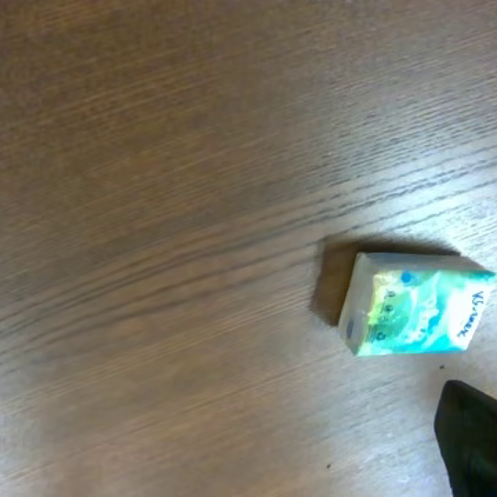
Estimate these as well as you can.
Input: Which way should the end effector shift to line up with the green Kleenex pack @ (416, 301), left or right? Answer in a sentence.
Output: Relative to the gripper, the green Kleenex pack @ (416, 301) is on the right.
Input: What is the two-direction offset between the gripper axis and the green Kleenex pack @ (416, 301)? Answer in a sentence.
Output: To line the gripper up with the green Kleenex pack @ (416, 301) in its own frame, it should move 102 mm right and 54 mm down.
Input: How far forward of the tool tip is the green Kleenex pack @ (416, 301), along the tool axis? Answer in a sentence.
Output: The approach depth from the fingertips to the green Kleenex pack @ (416, 301) is about 125 mm.
